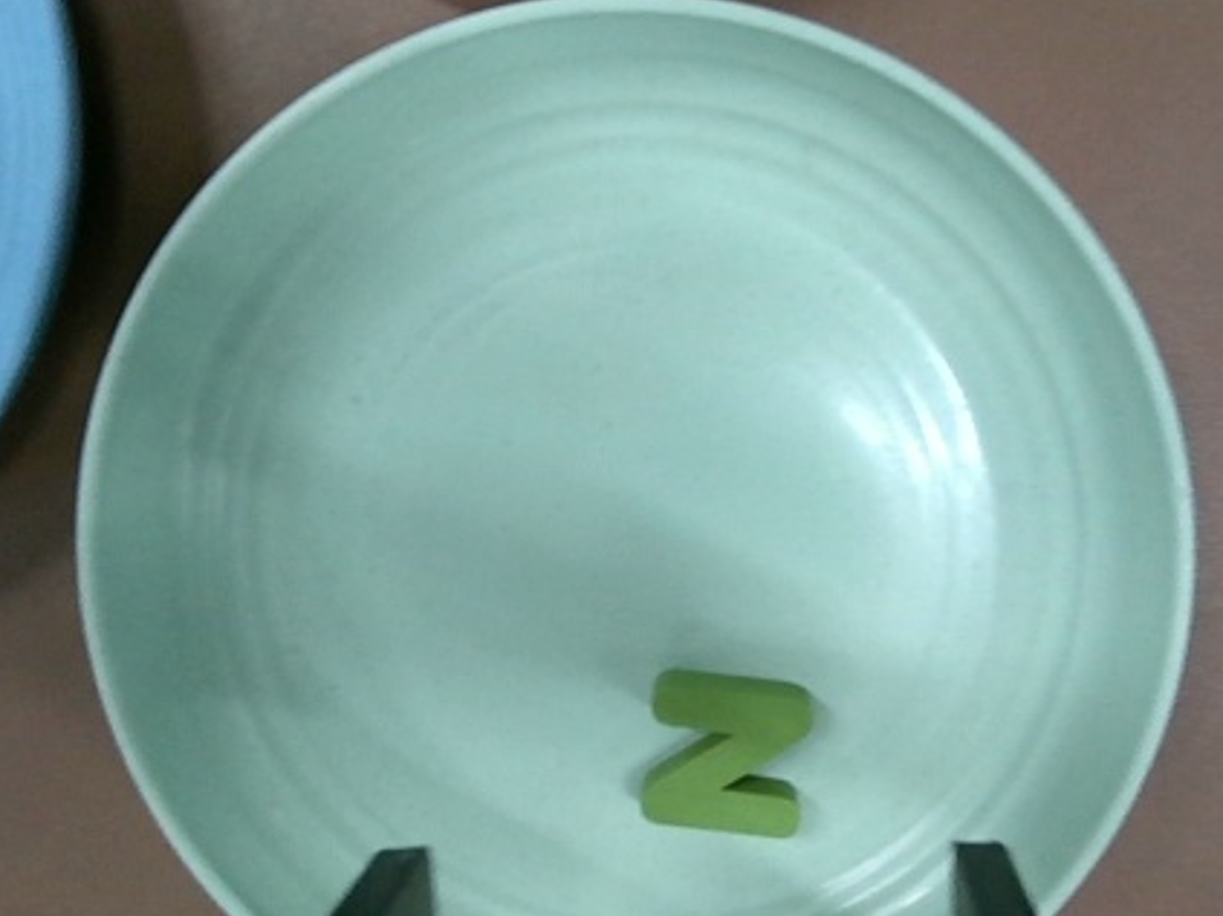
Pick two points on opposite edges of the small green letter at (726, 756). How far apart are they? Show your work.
Real size ~ 3.0 cm
Edge pixels: (718, 827), (736, 678)
Size in the image = sqrt((736 - 718)**2 + (827 - 678)**2) = 150 px
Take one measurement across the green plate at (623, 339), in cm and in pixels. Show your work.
Real size ~ 19.6 cm
Edge pixels: (162, 248), (1114, 829)
Size in the image = sqrt((1114 - 162)**2 + (829 - 248)**2) = 1115 px
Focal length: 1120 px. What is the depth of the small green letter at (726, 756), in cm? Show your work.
Depth = focal length * real size / size in the image = 1120 * 3.0 / 150 = 22.4 cm
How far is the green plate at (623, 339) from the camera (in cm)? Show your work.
Depth = focal length * real size / size in the image = 1120 * 19.6 / 1115 = 19.7 cm
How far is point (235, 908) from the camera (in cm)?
20.4
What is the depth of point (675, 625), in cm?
22.2
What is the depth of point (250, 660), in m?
0.216
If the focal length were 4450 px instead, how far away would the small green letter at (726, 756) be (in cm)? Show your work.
Depth = focal length * real size / size in the image = 4450 * 3.0 / 150 = 89.0 cm
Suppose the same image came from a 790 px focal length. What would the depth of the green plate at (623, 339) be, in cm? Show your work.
Depth = focal length * real size / size in the image = 790 * 19.6 / 1115 = 13.9 cm
